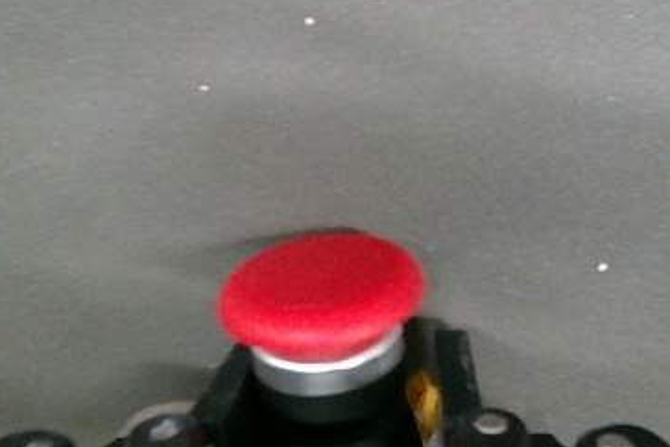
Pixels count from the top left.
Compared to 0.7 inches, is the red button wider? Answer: yes
